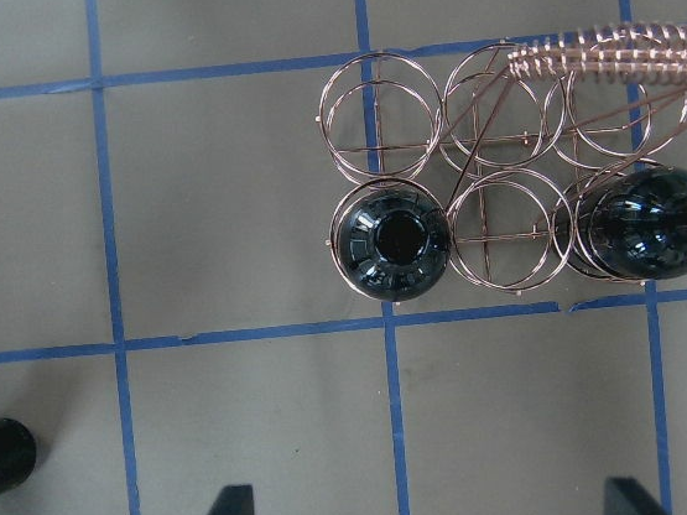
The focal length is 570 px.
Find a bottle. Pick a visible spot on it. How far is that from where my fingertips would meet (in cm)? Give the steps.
Where the fingertips would meet: pixel (426, 493), depth: about 16.0 cm
Bottle: pixel (650, 225), depth: about 34.3 cm
Forward = object depth - fingertip depth = 34.3 - 16.0 = 18.3 cm
Right of the fingertips: about 14.7 cm
Down from the fingertips: about -9.2 cm
Total distance = sqrt(forward^2 + right^2 + down^2) = sqrt(18.3^2 + 14.7^2 + (-9.2)^2) = 25.2 cm
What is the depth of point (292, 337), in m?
0.519
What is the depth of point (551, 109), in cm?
51.1
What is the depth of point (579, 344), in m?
0.518
